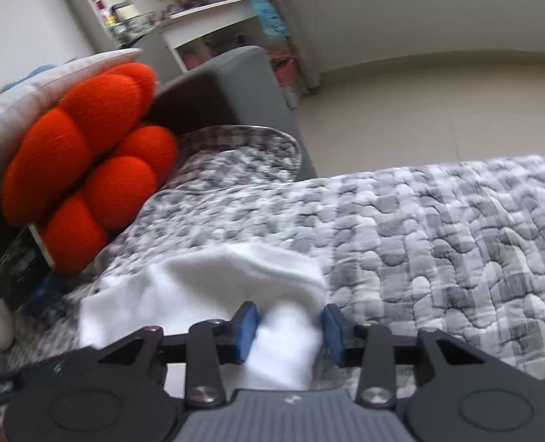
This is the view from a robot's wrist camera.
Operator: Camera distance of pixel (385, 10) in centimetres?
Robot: 130.0 cm
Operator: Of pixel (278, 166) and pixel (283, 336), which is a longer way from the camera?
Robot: Pixel (278, 166)
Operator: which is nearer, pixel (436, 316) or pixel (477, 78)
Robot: Pixel (436, 316)
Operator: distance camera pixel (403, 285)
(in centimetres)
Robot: 15.5 cm
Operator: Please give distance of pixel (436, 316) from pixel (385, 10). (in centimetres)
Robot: 182.8 cm
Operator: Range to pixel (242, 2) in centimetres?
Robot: 113.0 cm
